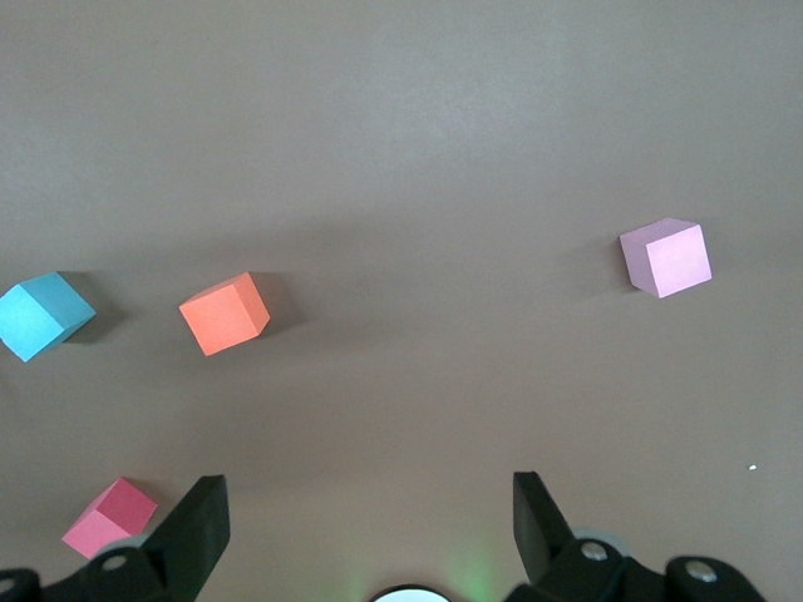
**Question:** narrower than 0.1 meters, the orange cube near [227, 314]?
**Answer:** yes

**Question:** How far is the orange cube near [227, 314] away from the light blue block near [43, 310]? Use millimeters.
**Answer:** 181 millimeters

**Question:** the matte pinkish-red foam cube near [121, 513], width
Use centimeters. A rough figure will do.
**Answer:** 5 centimeters

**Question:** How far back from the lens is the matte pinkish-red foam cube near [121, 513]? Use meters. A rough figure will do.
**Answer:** 0.56 meters

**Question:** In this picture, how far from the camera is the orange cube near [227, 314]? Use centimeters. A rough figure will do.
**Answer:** 49 centimeters

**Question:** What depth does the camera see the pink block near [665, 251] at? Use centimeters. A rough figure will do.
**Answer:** 49 centimeters

